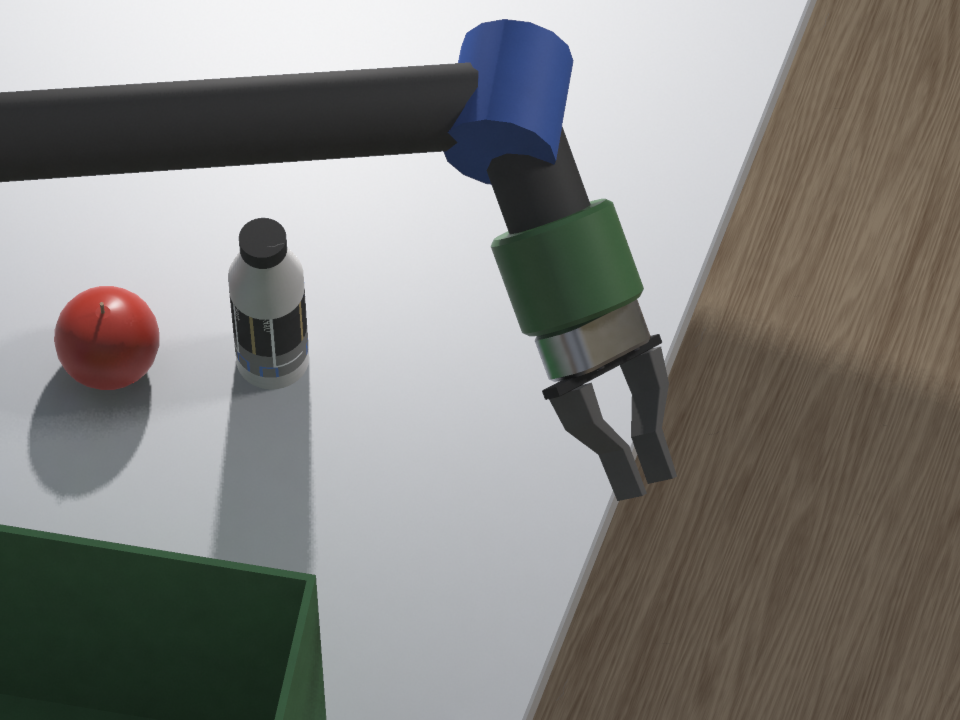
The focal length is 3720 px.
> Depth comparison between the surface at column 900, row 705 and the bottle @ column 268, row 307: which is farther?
I'd go with the surface at column 900, row 705.
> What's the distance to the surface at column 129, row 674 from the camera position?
7.4 feet from the camera.
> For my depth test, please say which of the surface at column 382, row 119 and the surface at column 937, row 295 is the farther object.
The surface at column 937, row 295 is further away.
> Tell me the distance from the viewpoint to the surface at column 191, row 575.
7.0 feet.
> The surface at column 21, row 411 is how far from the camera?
Roughly 7.9 feet.
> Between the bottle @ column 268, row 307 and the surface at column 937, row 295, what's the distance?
Estimated: 3.5 feet.
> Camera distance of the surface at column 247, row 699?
That's 7.4 feet.
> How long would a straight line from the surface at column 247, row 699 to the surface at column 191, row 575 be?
Around 0.5 feet, point to point.
